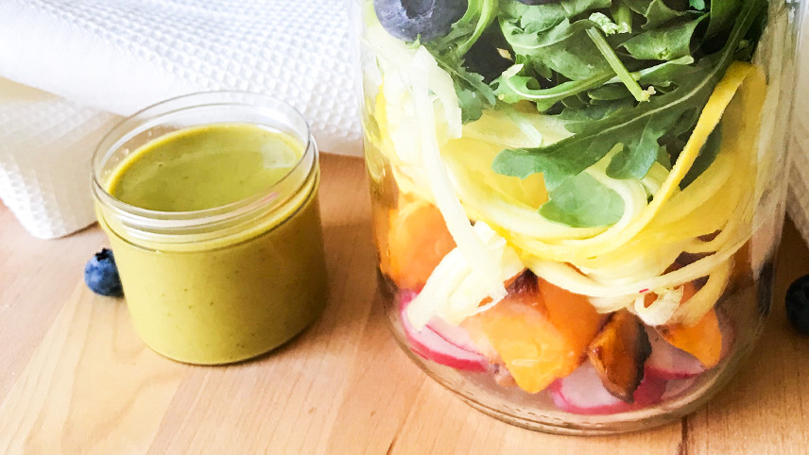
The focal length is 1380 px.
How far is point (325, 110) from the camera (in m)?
0.379
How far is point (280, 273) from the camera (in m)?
0.326
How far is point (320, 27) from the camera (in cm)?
38.6
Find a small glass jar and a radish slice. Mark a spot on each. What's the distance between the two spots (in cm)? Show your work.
Small glass jar: pixel (214, 226), depth: about 31.1 cm
Radish slice: pixel (597, 396), depth: about 30.2 cm
Difference across the image: about 9.4 cm
Depth difference = 31.1 - 30.2 = 0.9 cm
Straight-line distance = sqrt(difference across the image^2 + depth difference^2) = sqrt(9.4^2 + 0.9^2) = 9.4 cm
